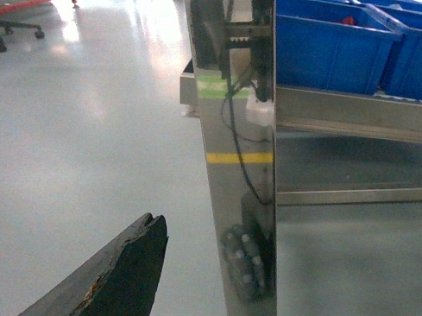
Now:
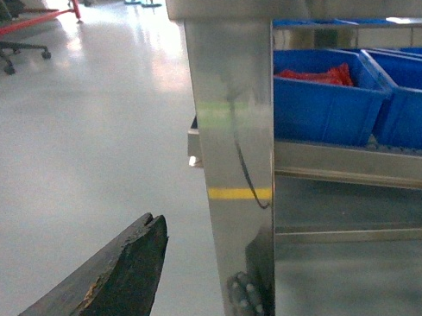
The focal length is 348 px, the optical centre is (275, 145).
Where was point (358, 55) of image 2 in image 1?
[364, 9]
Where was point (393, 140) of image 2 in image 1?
[402, 91]
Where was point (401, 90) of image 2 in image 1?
[412, 31]
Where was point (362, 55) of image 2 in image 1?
[368, 8]
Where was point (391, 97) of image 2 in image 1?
[401, 38]
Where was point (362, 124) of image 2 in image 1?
[370, 71]
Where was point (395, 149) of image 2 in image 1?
[405, 100]
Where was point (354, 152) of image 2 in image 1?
[361, 100]
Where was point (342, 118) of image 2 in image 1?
[348, 64]
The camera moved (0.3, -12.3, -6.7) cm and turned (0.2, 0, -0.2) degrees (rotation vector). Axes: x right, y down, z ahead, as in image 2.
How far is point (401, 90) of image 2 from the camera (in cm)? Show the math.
Same point in image 1: (412, 31)
Lens distortion: small
Corrected for the turn = (412, 31) rotated by (-0.2, 0, 0.2) degrees = (412, 33)
Parallax in y = 33 - 90 = -57 px
Pixels from centre = 33 - 145 = -112 px
Depth = (focal length * move down - pixels from centre * move ahead) / parallax = (348 * (-12.3) - (-112) * (-6.7)) / (-57) = (-4280.4 - 750.4) / (-57) = -5030.8 / (-57) = 88.3 cm
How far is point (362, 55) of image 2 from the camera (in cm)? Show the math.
Same point in image 1: (368, 8)
Lens distortion: small
Corrected for the turn = (368, 8) rotated by (-0.2, 0, 0.2) degrees = (368, 10)
Parallax in y = 10 - 55 = -45 px
Pixels from centre = 10 - 145 = -135 px
Depth = (focal length * move down - pixels from centre * move ahead) / parallax = (348 * (-12.3) - (-135) * (-6.7)) / (-45) = (-4280.4 - 904.5) / (-45) = -5184.9 / (-45) = 115.2 cm
